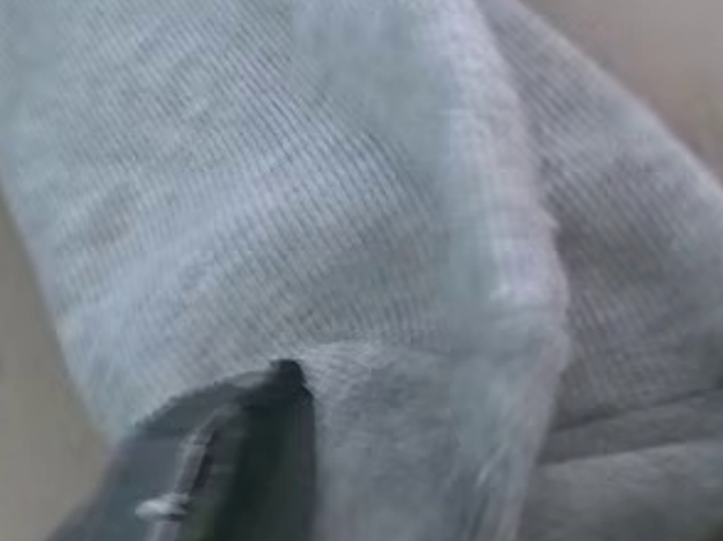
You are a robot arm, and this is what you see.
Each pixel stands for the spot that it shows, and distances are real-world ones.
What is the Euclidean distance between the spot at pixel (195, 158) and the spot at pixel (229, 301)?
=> 26 millimeters
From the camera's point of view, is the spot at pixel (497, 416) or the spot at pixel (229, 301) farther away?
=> the spot at pixel (229, 301)
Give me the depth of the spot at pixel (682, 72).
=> 124 millimeters
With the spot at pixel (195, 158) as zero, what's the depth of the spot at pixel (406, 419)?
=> -36 millimeters
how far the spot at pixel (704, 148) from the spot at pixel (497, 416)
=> 48 millimeters
